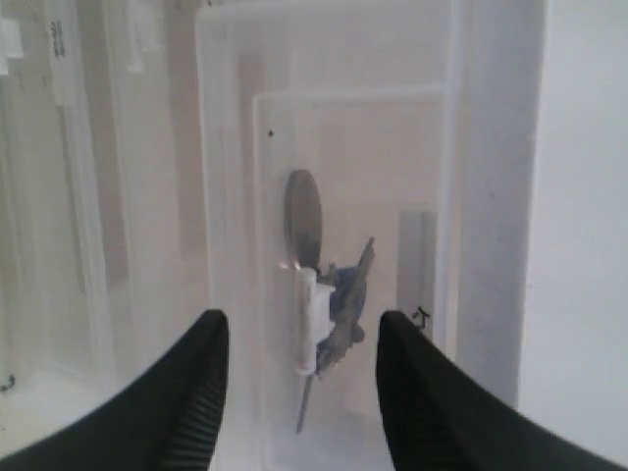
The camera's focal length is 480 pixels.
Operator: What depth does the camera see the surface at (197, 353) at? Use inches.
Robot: 3.6 in.
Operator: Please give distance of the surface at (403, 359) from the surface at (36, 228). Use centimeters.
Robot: 19.6 cm.
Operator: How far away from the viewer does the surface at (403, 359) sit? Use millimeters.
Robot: 95 mm.
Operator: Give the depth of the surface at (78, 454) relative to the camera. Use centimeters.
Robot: 6.1 cm.
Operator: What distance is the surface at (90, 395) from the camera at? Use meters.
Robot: 0.240 m.
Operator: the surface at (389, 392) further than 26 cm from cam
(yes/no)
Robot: No.
